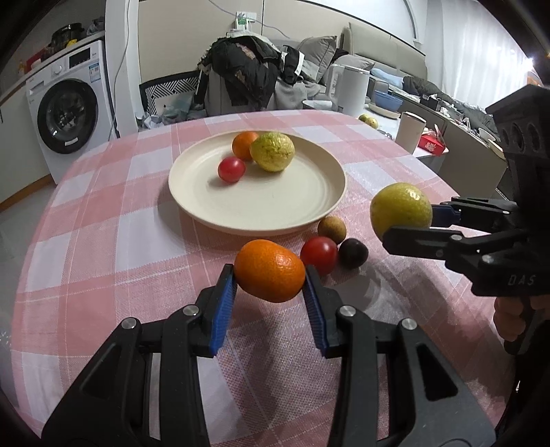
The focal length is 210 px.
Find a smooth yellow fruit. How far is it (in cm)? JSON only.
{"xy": [399, 204], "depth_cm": 13.4}
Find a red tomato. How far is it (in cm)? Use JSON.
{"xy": [319, 252], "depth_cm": 18.0}
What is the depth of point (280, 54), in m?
1.174
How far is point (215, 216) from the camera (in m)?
0.239
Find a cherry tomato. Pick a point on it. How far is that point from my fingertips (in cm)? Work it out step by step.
Where the fingertips would meet: at (269, 271), depth ~ 13.1 cm
Cherry tomato: at (232, 168), depth ~ 26.9 cm
Forward = object depth - fingertip depth = 26.9 - 13.1 = 13.8 cm
Right of the fingertips ~ -4.8 cm
Down from the fingertips ~ -9.8 cm
Total distance = sqrt(forward**2 + right**2 + down**2) = sqrt(13.8**2 + (-4.8)**2 + (-9.8)**2) = 17.6 cm
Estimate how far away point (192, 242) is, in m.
0.215
